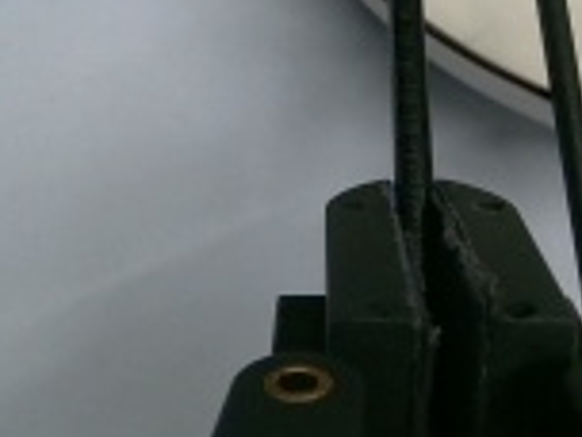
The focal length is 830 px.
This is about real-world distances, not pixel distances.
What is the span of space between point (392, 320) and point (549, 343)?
15 millimetres

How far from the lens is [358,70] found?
0.578ft

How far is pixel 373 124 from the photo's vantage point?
0.559 feet

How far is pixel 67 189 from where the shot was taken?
0.163 metres

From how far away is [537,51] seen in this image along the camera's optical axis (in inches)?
6.75

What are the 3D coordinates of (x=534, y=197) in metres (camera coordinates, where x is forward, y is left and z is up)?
(0.163, -0.049, 0.004)

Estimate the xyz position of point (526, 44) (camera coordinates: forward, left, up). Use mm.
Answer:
(172, -50, 37)

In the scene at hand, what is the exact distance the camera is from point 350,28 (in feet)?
0.594

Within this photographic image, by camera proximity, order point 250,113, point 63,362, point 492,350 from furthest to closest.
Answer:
point 250,113, point 63,362, point 492,350

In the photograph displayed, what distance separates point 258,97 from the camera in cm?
17.3

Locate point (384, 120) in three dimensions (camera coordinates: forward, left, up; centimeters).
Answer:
(17.1, -2.0, 2.0)

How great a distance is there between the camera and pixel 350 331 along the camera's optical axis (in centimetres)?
7.8

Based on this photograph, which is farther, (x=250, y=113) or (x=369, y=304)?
(x=250, y=113)

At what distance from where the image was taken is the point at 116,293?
0.506ft

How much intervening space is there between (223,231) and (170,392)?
1.25 inches

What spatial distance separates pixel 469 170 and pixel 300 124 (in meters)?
0.035

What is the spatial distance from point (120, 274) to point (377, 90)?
0.065m

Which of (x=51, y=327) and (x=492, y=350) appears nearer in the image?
(x=492, y=350)

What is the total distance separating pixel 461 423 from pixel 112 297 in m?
0.087

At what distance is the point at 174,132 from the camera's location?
169 mm

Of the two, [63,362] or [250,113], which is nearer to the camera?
[63,362]

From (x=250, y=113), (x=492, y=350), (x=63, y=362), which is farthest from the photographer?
(x=250, y=113)

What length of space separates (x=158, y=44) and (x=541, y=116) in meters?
0.082
